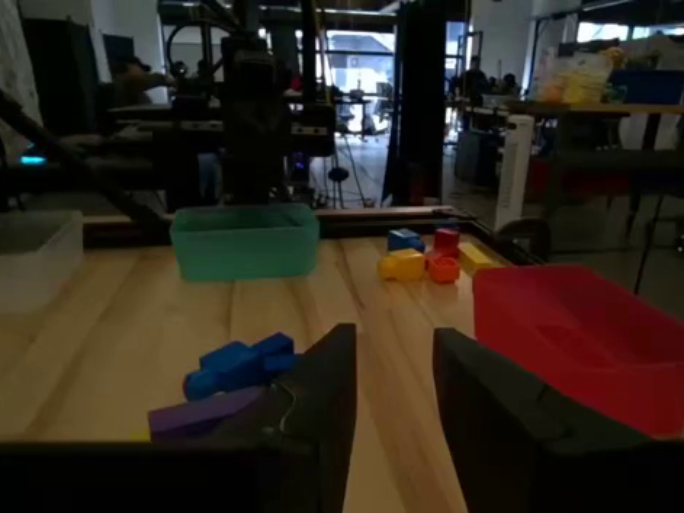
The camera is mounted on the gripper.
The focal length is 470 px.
Input: The blue block at pixel (278, 343): how far in front of the fingers, along the direction the hand points? Tell me briefly.
Output: Still 9.8 inches.
Input: What's the lateral misalignment of the blue block at pixel (278, 343) relative to the jaws? Tell me briefly.
Output: Maybe 2.9 inches to the left.
